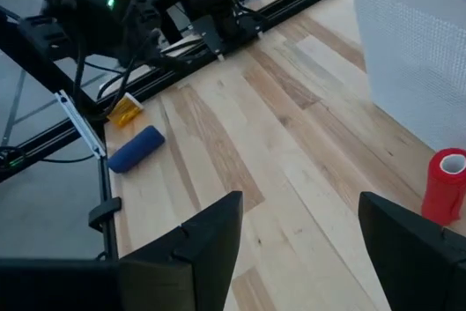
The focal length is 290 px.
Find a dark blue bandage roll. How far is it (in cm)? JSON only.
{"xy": [147, 140], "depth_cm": 53.0}
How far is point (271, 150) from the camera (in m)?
0.466
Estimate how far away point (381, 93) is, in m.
0.417
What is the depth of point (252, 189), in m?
0.430
